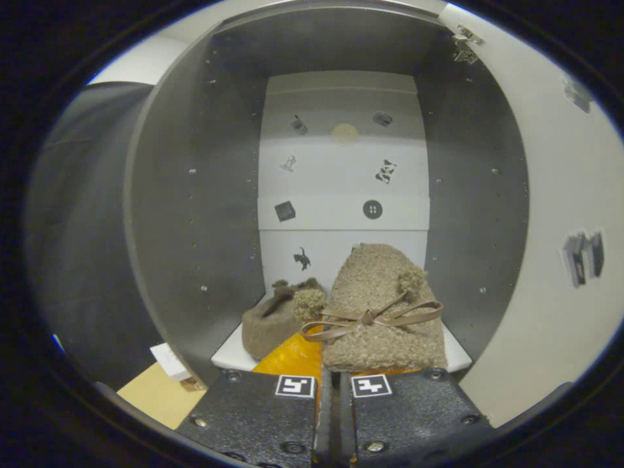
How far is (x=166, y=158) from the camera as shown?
175 millimetres

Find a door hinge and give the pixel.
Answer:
(467, 46)

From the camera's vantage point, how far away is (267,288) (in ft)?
1.52

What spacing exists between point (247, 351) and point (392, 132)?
19.80 inches

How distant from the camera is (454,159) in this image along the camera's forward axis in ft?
0.85

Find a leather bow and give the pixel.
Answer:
(370, 317)

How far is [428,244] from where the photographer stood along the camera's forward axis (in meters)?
0.39

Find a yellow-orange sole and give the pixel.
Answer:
(291, 357)

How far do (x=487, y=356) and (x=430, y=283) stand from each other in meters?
0.23

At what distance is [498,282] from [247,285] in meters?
0.40

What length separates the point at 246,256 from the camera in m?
0.38

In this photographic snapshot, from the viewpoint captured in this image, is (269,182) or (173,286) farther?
(269,182)

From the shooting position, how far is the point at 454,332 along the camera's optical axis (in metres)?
0.24

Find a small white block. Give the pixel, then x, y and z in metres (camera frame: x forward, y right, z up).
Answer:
(172, 361), at (0.388, -0.402, -0.391)

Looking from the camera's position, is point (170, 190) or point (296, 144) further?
point (296, 144)

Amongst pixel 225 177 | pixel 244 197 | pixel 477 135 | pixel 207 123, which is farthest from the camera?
pixel 244 197

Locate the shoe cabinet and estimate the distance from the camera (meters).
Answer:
[194,194], 0.234 meters

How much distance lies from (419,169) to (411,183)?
4.0 cm

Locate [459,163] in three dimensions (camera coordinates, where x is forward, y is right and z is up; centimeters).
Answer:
(25.0, 21.8, 12.7)

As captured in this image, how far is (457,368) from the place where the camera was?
0.17 m

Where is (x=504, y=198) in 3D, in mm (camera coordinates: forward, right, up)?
(157, 206, 48)

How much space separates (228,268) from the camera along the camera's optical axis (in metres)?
0.32
